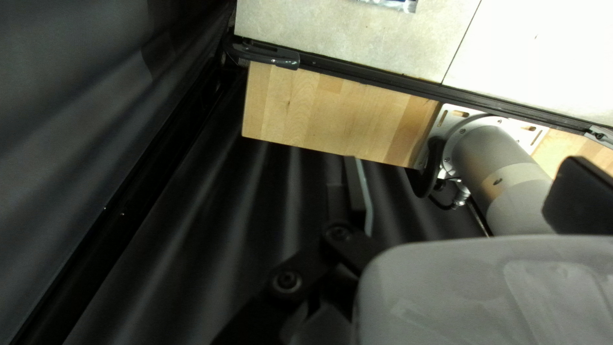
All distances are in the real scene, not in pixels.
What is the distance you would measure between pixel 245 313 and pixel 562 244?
0.079m

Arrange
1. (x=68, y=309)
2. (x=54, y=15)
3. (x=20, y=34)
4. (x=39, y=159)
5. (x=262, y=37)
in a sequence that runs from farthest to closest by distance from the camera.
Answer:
(x=68, y=309) > (x=262, y=37) > (x=39, y=159) > (x=54, y=15) > (x=20, y=34)

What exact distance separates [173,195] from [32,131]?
1.235ft

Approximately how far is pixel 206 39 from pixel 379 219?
70.8 centimetres

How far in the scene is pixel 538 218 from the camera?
375 mm

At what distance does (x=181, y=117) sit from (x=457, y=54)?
76.8 centimetres

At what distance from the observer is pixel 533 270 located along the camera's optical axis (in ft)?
0.237

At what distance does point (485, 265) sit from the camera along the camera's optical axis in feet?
0.243

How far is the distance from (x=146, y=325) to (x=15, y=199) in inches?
9.92

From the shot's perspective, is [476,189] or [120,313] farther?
[120,313]

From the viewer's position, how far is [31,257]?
0.443 meters

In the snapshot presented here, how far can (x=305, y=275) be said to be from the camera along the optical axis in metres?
0.098

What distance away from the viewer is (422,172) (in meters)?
0.580

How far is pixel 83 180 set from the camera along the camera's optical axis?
52.4cm

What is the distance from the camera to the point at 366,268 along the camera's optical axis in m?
0.079

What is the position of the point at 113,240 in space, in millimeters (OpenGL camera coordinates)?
(-351, -120, -623)

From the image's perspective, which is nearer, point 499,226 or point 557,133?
point 499,226

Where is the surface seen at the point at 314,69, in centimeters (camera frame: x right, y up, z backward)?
(1.0, 14.6, -47.8)

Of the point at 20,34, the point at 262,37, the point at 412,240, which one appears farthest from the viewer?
the point at 412,240

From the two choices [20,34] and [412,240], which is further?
[412,240]

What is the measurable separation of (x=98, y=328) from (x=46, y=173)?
238mm

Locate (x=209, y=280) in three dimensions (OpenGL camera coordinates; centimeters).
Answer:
(-16.7, -18.2, -58.6)

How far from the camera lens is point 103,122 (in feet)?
1.712
